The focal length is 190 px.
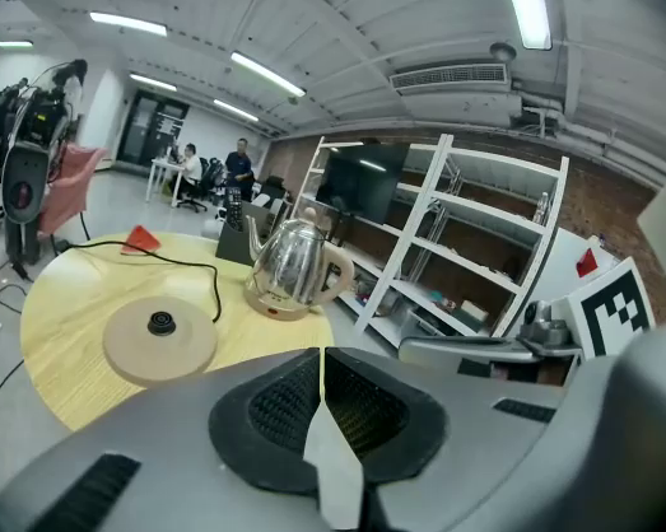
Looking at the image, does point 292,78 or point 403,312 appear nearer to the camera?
point 403,312

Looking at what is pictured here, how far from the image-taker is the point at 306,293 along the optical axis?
38.6 centimetres

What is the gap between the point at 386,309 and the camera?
206.2 centimetres

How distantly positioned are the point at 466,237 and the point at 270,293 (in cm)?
212.1

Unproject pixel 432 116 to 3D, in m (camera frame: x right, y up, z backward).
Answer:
(1.296, 1.873, -1.901)

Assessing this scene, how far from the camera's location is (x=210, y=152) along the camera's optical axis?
173.96 inches

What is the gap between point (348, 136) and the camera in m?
3.25

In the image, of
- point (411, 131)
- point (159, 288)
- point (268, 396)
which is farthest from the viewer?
point (411, 131)

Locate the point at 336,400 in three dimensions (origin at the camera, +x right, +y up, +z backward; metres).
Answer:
(0.003, -0.073, -0.093)

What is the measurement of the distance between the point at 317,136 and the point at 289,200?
5.521 feet

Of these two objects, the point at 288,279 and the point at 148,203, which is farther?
the point at 148,203

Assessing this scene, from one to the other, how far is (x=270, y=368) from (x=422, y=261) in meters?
2.25

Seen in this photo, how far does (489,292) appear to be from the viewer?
1597 mm

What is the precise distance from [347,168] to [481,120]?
166.1cm

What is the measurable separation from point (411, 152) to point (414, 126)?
1.01 meters

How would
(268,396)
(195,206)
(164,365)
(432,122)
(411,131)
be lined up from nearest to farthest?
(268,396)
(164,365)
(432,122)
(411,131)
(195,206)

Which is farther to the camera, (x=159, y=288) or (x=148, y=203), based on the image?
(x=148, y=203)

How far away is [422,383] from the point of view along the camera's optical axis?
0.225 ft

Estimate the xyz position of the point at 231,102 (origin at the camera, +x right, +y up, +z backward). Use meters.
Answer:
(-2.549, 4.143, -3.514)

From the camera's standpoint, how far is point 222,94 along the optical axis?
3.29m

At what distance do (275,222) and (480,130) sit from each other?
8.256 ft

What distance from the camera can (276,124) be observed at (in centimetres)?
445.3

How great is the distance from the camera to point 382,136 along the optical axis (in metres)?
2.68
